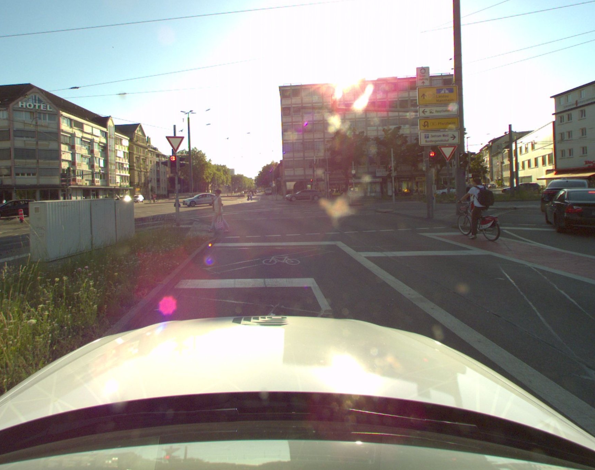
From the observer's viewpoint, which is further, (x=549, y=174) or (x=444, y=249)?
(x=549, y=174)

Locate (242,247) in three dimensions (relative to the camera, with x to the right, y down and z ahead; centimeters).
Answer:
(-149, 31, 886)

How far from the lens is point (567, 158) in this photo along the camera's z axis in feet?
195

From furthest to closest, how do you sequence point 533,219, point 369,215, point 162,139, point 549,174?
1. point 549,174
2. point 369,215
3. point 533,219
4. point 162,139

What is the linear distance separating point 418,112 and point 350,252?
10553 mm

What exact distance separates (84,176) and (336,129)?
48.6 meters

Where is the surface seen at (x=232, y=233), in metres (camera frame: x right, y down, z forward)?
(-2.32, -0.04, 11.66)

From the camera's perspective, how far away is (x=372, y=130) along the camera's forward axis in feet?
187

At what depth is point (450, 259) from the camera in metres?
7.53

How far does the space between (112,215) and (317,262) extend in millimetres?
4823

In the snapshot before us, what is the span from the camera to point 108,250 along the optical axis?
6.54 meters

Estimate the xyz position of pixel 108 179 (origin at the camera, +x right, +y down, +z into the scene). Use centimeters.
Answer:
(-4175, -1185, 6796)

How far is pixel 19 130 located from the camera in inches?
1809

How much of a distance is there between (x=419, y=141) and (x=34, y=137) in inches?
2307

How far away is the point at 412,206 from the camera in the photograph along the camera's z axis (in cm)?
2447

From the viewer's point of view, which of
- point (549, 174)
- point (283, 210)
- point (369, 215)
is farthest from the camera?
point (549, 174)

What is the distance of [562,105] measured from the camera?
58.8m

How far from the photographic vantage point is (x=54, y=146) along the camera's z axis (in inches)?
1961

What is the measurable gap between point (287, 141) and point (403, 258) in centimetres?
5200

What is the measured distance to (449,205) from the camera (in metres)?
24.8

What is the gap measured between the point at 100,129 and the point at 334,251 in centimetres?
7330

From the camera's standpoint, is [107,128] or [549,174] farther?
[107,128]

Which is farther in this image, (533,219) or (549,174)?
(549,174)
